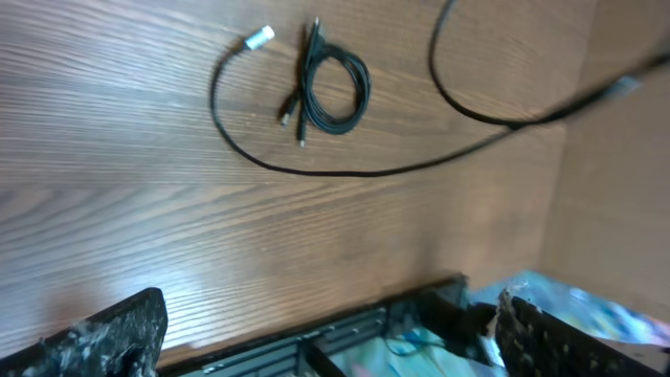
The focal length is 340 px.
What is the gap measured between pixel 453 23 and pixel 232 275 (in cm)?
50.4

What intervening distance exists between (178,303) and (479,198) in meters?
0.592

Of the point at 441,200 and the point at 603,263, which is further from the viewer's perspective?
the point at 603,263

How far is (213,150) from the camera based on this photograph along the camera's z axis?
1.175ft

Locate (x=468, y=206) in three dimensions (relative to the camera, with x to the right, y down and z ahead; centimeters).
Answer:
(26.9, 3.6, 69.1)

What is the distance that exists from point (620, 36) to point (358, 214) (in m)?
0.841

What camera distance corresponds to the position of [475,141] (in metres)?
0.657

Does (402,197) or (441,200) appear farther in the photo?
(441,200)

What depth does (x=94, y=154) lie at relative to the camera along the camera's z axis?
0.296m

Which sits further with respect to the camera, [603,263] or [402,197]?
[603,263]

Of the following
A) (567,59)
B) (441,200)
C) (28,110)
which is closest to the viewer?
(28,110)

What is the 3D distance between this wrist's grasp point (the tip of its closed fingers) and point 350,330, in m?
0.466

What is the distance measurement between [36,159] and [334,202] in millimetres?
317

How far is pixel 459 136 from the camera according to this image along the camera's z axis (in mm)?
619

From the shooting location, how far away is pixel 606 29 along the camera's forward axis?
2.767 ft

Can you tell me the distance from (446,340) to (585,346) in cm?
51.6

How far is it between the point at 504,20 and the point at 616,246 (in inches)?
25.10

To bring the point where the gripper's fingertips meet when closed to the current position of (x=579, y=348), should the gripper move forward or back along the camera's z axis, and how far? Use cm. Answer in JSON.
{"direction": "back", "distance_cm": 3.0}

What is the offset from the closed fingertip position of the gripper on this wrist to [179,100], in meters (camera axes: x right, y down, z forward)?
(-0.151, -0.120, 0.233)

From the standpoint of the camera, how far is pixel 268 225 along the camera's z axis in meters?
0.418

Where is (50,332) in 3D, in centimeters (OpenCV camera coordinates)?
(-25.8, 13.0, 30.5)

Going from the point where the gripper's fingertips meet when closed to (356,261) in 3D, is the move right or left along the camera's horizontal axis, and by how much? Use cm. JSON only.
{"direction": "right", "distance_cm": 3.2}

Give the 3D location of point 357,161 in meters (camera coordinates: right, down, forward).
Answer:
(0.030, -0.039, 0.484)

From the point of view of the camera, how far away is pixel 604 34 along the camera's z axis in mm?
847

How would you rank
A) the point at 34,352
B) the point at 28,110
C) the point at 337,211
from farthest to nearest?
the point at 337,211 → the point at 28,110 → the point at 34,352

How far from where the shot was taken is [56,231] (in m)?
0.291

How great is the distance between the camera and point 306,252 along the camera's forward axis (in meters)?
0.463
